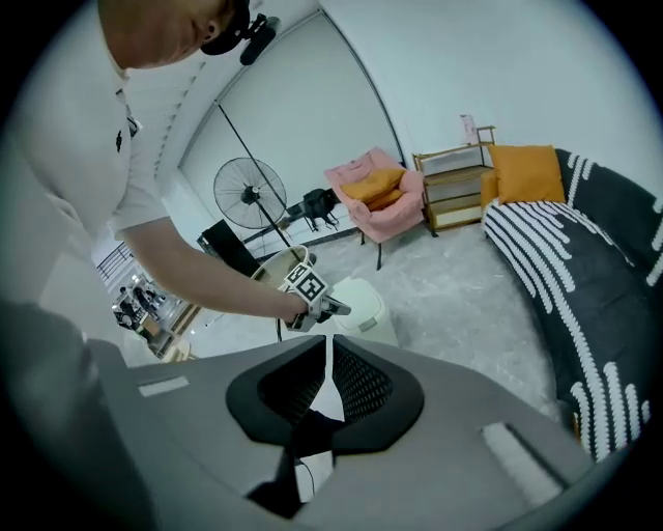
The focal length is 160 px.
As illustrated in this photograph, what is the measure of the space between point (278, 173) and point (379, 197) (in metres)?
1.490

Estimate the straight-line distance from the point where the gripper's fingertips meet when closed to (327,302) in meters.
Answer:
0.288

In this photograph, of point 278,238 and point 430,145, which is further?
point 278,238

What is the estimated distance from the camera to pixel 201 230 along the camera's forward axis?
2818 millimetres

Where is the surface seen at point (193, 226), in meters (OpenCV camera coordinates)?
(-3.120, -0.754, 2.800)

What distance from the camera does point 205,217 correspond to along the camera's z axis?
8.657 ft

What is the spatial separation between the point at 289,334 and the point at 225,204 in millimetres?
1361

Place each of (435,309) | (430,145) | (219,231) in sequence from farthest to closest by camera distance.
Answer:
(219,231)
(430,145)
(435,309)

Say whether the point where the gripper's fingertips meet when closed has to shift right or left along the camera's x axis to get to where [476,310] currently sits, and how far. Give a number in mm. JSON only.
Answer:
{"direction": "right", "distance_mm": 806}

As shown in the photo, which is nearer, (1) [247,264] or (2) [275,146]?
(2) [275,146]

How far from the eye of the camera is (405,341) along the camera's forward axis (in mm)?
773

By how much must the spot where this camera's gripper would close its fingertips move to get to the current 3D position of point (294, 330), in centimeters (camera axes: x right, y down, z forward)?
(-8.7, 12.0, 25.8)

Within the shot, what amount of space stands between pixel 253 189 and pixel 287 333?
140.3 cm

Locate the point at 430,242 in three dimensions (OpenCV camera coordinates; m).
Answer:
(0.858, -0.160, 1.254)

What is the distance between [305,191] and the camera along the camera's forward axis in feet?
6.521

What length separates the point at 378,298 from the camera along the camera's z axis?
0.615 metres

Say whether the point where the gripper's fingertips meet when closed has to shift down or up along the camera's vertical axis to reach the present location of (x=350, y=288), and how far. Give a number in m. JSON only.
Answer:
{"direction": "down", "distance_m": 0.080}

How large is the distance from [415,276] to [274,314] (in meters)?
1.046

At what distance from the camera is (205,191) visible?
2367 mm

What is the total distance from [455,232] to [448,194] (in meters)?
0.460

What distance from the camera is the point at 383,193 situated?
114.9 centimetres

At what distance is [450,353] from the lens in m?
0.607

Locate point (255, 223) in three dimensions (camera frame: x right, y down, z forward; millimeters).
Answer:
(-839, -399, 1584)

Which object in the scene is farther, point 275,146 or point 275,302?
point 275,146

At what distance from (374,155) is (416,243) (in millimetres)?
951

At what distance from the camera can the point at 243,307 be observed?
0.300 metres

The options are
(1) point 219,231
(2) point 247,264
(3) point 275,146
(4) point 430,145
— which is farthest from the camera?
(2) point 247,264
